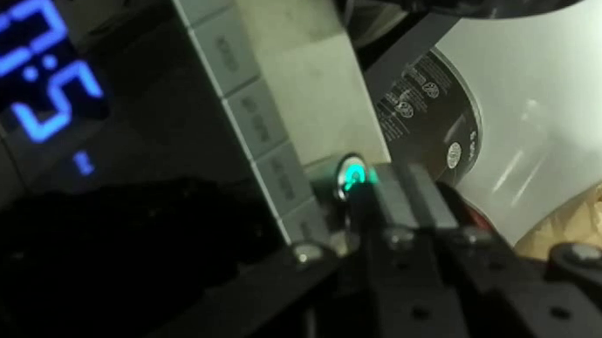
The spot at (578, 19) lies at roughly 14.6 in from the camera.
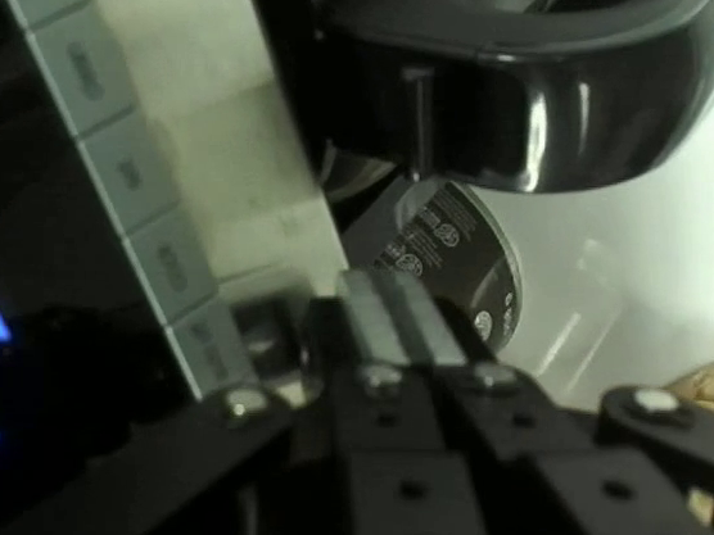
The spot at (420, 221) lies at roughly 17.0 in from the camera.
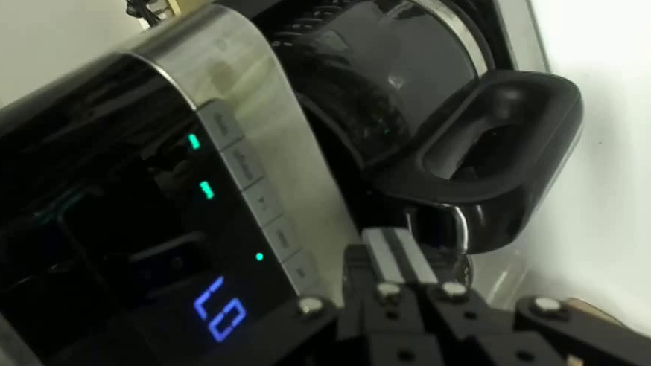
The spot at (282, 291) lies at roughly 8.1 in from the camera.
